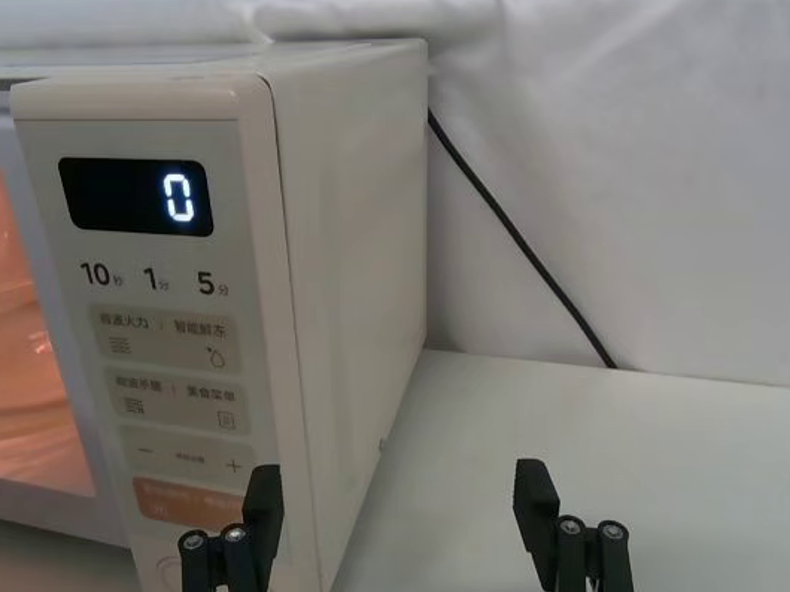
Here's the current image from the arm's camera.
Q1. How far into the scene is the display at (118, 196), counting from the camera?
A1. Close to 18.6 centimeters.

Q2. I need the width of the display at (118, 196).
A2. 2.4 centimeters or so.

